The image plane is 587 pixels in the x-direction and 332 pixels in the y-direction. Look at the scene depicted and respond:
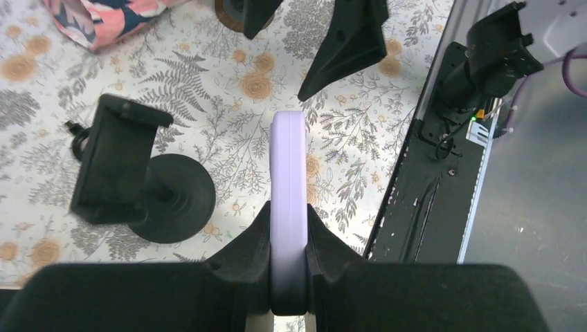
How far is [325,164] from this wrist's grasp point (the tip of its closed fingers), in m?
0.28

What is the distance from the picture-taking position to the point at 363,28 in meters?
0.21

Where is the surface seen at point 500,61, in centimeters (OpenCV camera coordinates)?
(24.3, -12.7, 34.8)

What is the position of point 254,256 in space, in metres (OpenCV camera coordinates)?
(-0.011, 0.024, 0.081)

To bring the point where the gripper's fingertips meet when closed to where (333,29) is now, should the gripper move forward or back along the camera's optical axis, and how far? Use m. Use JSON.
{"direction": "forward", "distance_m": 0.049}

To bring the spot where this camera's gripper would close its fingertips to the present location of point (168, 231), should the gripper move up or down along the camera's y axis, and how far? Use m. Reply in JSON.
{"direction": "down", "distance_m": 0.056}

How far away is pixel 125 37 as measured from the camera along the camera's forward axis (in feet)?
1.40

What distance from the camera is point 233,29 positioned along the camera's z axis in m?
0.46

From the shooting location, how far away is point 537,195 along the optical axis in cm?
45.9

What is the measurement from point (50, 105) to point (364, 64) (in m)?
0.40

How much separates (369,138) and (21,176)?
45.6 centimetres

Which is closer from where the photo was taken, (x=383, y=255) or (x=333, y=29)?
(x=333, y=29)

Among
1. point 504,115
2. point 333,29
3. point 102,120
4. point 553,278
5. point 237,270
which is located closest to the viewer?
point 237,270

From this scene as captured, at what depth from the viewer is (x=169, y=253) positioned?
0.36 meters

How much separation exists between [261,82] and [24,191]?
0.33 m

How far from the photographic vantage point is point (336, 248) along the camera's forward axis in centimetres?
8.8

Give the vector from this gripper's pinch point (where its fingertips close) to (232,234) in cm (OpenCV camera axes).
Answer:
(-7.7, 6.5, 22.9)

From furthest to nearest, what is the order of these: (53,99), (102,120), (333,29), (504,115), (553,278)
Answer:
(504,115)
(553,278)
(53,99)
(333,29)
(102,120)

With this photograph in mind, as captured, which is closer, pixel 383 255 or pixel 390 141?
pixel 383 255

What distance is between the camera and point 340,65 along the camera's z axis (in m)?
0.24

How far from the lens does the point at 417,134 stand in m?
0.46

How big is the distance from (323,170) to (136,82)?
0.946ft

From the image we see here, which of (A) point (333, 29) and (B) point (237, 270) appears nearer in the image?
(B) point (237, 270)

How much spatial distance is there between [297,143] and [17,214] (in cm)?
41.2

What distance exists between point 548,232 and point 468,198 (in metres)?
0.14

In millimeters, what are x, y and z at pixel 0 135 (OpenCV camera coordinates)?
(-366, -41, 367)

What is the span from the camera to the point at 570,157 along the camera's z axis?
0.49 m
